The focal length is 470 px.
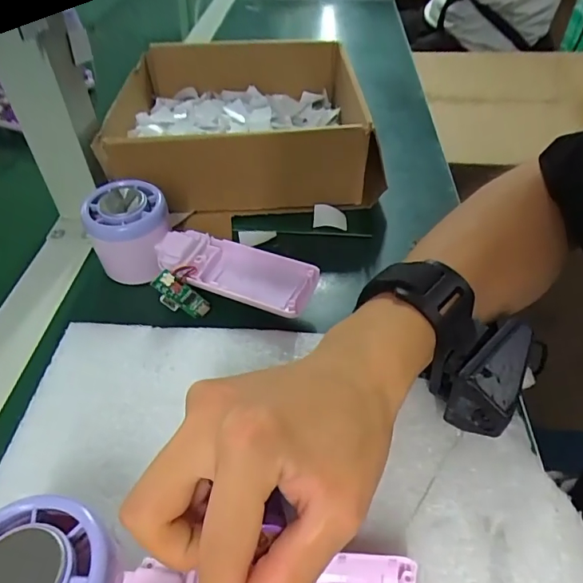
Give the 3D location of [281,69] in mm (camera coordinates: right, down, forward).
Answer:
(-11, -249, 526)

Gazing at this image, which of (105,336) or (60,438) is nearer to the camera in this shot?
(60,438)

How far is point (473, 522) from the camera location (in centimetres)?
21.6

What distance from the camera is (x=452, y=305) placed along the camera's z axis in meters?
0.241

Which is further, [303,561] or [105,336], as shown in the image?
[105,336]

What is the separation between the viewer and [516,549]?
20.7cm

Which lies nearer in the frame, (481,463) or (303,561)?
(303,561)

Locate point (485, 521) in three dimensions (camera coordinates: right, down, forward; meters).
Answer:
(0.089, 0.106, 0.216)

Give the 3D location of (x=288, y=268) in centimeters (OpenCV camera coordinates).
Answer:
(-0.2, -1.5, 31.5)

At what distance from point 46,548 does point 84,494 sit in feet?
0.220

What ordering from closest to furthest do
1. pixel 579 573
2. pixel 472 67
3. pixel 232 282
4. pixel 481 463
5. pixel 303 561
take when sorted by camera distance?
pixel 303 561 → pixel 579 573 → pixel 481 463 → pixel 232 282 → pixel 472 67

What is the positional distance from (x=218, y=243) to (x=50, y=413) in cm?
15.1

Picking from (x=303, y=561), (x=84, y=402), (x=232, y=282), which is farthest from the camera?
(x=232, y=282)

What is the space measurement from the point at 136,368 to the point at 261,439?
14.7cm

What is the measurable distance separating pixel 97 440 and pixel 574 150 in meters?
0.328

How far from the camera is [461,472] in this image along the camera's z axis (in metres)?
0.233

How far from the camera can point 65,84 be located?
0.335 m

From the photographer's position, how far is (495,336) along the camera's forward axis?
249mm

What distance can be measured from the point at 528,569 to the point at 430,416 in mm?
79

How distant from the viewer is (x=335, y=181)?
379 millimetres

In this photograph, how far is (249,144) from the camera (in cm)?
34.5

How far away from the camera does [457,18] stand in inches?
41.63

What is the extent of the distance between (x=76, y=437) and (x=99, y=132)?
0.239m
